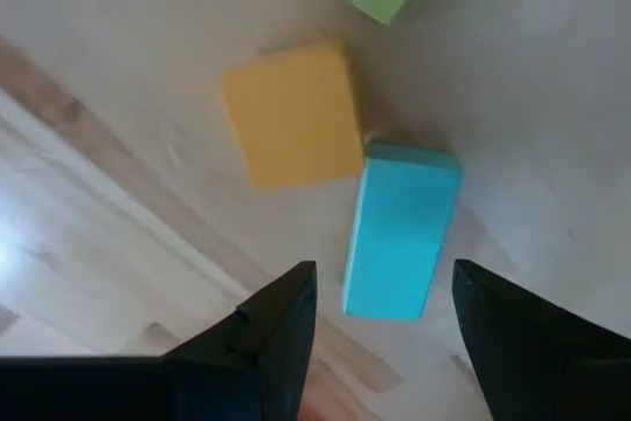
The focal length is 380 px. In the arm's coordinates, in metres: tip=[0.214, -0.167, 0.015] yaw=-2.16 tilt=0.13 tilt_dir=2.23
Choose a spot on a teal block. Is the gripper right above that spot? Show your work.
Teal block: at (400, 235)
Going straight down, the gripper lands at: (388, 250)
Gap right in the image ≈ 0.003 m
Gap up in the image ≈ 0.006 m
Image right, in the arm's axes = (cos(yaw), sin(yaw)) = (cos(-2.16), sin(-2.16)) = (-0.556, -0.831)
Image up, in the arm's axes = (-sin(yaw), cos(yaw)) = (0.831, -0.556)
Move = gap right · image right + gap up · image up = 0.003 · (-0.556, -0.831) + 0.006 · (0.831, -0.556) = (0.003, -0.006) m
New position = tip + move = (0.214, -0.167) + (0.003, -0.006) = (0.217, -0.173) m
Distance to move = √(0.003² + (-0.006)²) = 0.007 m
Lined up (within 0.02 m)? 0.007 < 0.02, so yes
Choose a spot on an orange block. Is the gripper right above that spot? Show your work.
Orange block: at (296, 111)
Going straight down, the gripper lands at: (388, 250)
Gap right in the image ≈ -0.024 m
Gap up in the image ≈ 0.048 m
Image right, in the arm's axes = (cos(yaw), sin(yaw)) = (cos(-2.16), sin(-2.16)) = (-0.556, -0.831)
Image up, in the arm's axes = (-sin(yaw), cos(yaw)) = (0.831, -0.556)
Move = gap right · image right + gap up · image up = -0.024 · (-0.556, -0.831) + 0.048 · (0.831, -0.556) = (0.053, -0.007) m
New position = tip + move = (0.214, -0.167) + (0.053, -0.007) = (0.267, -0.174) m
Distance to move = √(0.053² + (-0.007)²) = 0.053 m
Lined up (within 0.02 m)? 0.053 ≥ 0.02, so no
